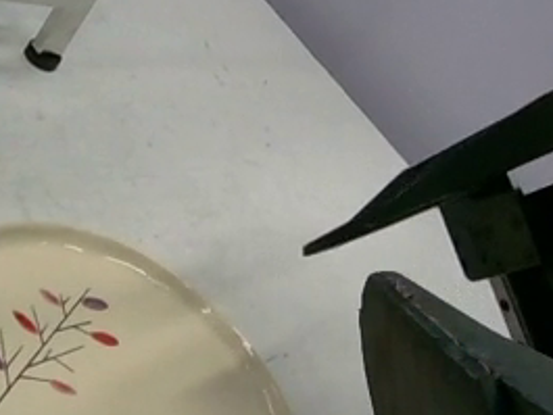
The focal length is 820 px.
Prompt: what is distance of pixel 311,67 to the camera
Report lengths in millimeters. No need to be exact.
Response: 783

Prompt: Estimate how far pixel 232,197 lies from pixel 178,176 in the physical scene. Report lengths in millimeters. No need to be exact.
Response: 44

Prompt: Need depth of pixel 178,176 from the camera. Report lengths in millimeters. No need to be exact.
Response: 519

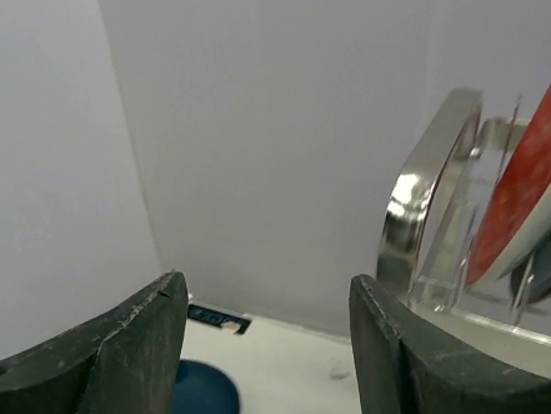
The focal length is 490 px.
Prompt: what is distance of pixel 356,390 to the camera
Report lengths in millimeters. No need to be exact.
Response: 619

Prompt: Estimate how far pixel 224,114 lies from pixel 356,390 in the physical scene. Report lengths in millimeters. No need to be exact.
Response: 385

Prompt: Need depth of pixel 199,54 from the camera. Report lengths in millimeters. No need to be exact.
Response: 563

